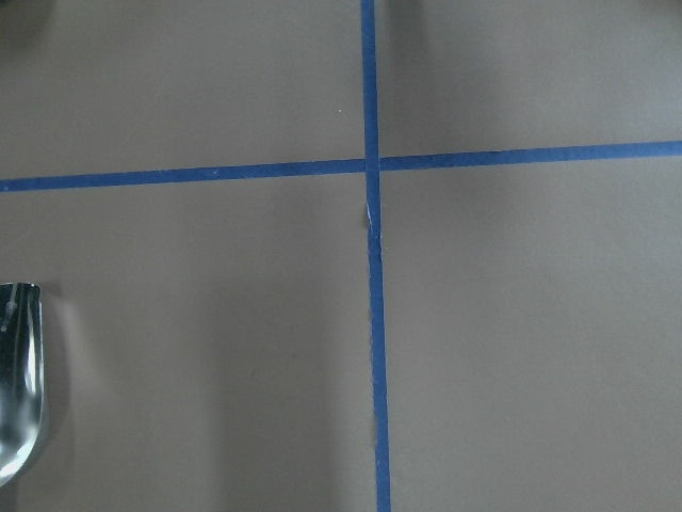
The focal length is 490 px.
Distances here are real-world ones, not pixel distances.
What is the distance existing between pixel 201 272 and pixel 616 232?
0.300 meters

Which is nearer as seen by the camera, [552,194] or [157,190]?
[552,194]

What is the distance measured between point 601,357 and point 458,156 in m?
0.173

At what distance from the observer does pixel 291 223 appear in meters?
0.365

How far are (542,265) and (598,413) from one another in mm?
109

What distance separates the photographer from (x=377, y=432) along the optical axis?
13.99 inches

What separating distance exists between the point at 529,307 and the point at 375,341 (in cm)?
11.1

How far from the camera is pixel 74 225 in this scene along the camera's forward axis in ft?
1.246

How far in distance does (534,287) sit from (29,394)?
377mm

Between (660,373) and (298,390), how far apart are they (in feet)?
0.831

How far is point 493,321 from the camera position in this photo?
0.350 m

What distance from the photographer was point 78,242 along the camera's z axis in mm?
379

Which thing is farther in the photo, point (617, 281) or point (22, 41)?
point (22, 41)

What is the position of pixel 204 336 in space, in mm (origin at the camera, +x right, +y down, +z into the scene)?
(-103, 61, 368)

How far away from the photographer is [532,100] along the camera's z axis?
353mm

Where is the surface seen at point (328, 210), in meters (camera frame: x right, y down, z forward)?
(-0.010, -0.032, 0.363)

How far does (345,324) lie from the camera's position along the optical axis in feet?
1.179

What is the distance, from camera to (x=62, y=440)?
37.7 centimetres

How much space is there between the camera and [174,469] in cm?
36.8

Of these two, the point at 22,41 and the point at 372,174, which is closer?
the point at 372,174

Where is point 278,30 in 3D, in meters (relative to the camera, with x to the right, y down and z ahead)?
(-0.048, -0.168, 0.370)
